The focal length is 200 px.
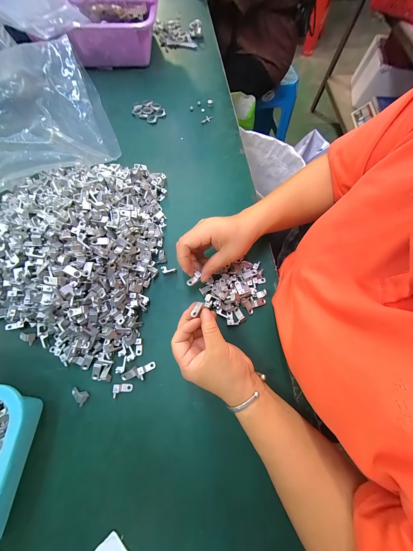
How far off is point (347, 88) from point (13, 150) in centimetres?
160.7

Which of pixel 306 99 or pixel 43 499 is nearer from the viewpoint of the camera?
pixel 43 499

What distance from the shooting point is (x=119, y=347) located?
277mm

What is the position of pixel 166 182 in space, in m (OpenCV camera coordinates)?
(-0.079, -0.181, 0.383)

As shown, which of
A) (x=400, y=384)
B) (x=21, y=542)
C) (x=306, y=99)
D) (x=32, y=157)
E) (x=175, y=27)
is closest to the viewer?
(x=400, y=384)

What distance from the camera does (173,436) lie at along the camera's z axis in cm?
24.8

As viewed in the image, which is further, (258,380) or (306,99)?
(306,99)

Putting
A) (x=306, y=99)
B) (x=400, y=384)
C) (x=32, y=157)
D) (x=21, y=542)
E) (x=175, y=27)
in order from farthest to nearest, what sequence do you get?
(x=306, y=99)
(x=175, y=27)
(x=32, y=157)
(x=21, y=542)
(x=400, y=384)

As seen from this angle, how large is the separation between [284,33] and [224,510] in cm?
113.2

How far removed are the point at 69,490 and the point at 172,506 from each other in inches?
4.90

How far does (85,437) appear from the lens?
250mm

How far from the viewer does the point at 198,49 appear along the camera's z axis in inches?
19.65

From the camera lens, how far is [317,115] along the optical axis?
1312mm

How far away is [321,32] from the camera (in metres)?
1.334

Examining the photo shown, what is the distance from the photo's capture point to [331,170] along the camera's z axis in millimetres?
280

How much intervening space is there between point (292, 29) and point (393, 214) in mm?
851

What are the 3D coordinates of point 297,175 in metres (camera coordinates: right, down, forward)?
(0.143, -0.157, 0.308)

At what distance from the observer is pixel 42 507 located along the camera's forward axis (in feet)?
0.754

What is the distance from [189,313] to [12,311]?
254 millimetres

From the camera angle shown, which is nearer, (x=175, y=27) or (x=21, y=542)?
(x=21, y=542)

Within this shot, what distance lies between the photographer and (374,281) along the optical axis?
6.83 inches

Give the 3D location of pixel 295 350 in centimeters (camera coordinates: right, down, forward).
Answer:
(10.2, 8.6, 22.3)

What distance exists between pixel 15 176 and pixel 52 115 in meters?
0.143
